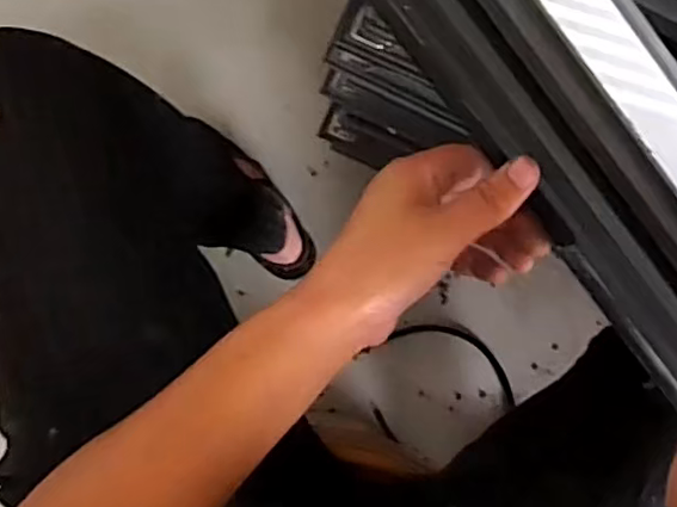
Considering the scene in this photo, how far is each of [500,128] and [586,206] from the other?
57 millimetres

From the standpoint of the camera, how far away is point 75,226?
0.50 m

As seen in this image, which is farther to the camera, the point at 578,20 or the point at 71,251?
the point at 71,251

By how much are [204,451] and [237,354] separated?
0.05 meters

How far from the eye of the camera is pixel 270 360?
0.33 metres

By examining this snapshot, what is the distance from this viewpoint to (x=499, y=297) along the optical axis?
967 millimetres

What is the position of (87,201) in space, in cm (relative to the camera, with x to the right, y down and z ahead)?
(-15.9, -3.2, 50.0)

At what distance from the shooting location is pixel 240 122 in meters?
1.04

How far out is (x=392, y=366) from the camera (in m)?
0.97

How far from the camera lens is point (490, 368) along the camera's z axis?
0.97 meters

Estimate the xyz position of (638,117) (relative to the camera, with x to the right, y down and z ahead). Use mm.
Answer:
(126, -56, 287)

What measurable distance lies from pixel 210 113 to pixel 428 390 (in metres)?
0.49

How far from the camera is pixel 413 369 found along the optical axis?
0.97 metres

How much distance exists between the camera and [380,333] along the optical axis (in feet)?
1.17

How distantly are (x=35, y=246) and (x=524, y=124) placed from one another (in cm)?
32.7

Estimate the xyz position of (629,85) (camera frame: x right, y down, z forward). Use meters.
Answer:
(0.123, -0.070, 0.290)

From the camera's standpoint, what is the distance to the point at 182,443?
0.34 meters

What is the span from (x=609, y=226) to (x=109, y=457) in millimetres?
261

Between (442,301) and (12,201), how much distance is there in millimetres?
609
